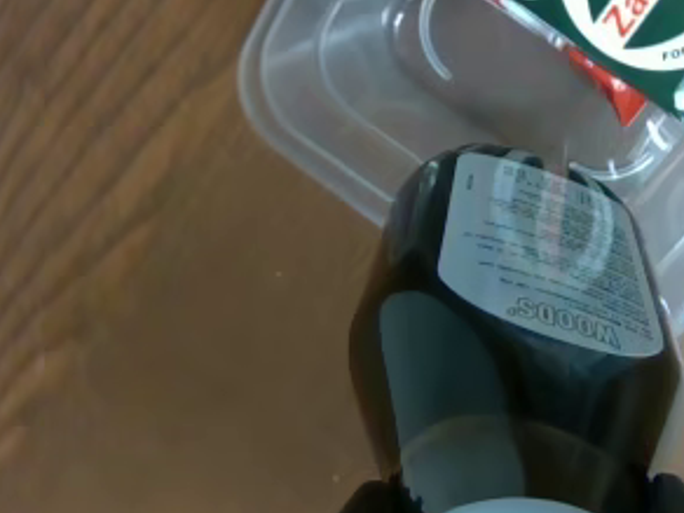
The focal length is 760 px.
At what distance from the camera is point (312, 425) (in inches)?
13.87

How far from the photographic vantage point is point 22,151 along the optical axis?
0.349 m

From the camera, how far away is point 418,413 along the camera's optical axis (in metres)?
0.096

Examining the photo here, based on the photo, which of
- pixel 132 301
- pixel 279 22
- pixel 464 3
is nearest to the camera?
pixel 279 22

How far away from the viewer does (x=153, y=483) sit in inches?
15.50

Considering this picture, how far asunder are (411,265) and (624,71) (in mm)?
117

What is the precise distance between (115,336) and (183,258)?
55 mm

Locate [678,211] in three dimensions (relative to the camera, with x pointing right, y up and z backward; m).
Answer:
(0.125, 0.017, -0.266)

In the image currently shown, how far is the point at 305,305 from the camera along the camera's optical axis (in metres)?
0.332

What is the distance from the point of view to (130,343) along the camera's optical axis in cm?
36.7

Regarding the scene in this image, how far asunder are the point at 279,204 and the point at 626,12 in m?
0.169

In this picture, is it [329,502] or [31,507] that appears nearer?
[329,502]

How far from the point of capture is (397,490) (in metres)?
0.091

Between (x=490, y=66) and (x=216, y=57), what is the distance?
0.106 metres

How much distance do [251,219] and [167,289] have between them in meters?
0.054

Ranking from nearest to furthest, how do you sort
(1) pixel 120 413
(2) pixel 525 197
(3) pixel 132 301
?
(2) pixel 525 197
(3) pixel 132 301
(1) pixel 120 413

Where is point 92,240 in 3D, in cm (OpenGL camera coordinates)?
(-10.4, 0.7, -35.4)

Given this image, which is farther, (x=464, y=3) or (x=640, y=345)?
(x=464, y=3)

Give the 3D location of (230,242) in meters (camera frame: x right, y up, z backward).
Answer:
(-0.044, 0.006, -0.333)

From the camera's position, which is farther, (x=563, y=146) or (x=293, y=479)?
(x=293, y=479)

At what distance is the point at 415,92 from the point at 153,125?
0.109 metres

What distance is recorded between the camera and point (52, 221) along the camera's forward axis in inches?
14.07

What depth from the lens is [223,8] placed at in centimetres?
29.8
